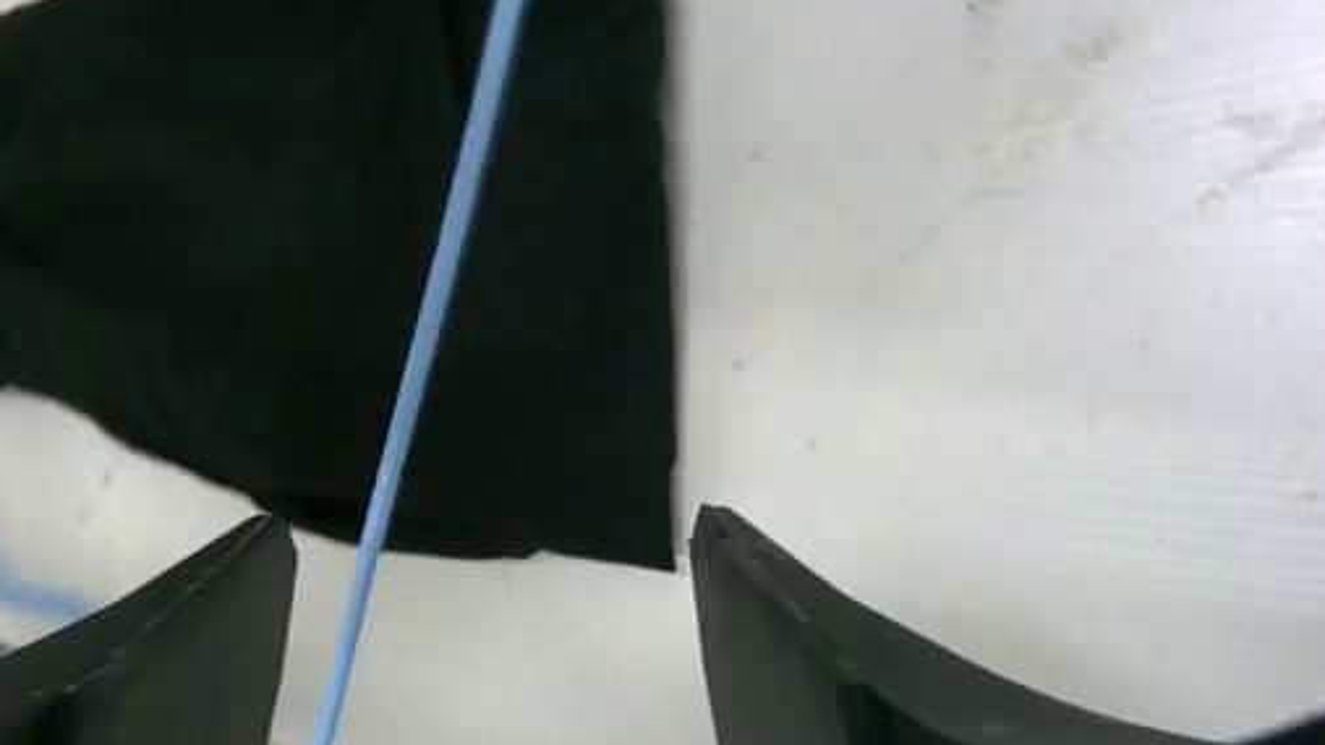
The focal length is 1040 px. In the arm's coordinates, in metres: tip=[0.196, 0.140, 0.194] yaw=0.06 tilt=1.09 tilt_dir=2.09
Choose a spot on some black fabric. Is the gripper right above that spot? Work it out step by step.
Black fabric: pixel (194, 158)
Going straight down, the gripper lands at: (922, 488)
Offset right in the picture ≈ -0.261 m
Offset up in the picture ≈ 0.129 m
Picture right, in the arm's axes = (cos(yaw), sin(yaw)) = (cos(0.06), sin(0.06)) = (0.998, 0.060)
Picture up, in the arm's axes = (-sin(yaw), cos(yaw)) = (-0.060, 0.998)
Move = offset right * picture right + offset up * picture up = -0.261 * (0.998, 0.060) + 0.129 * (-0.060, 0.998) = (-0.268, 0.113) m
New position = tip + move = (0.196, 0.140) + (-0.268, 0.113) = (-0.072, 0.253) m
Distance to move = sqrt((-0.268)^2 + 0.113^2) = 0.291 m
Lined up (within 0.02 m)? 0.291 >= 0.02, so no
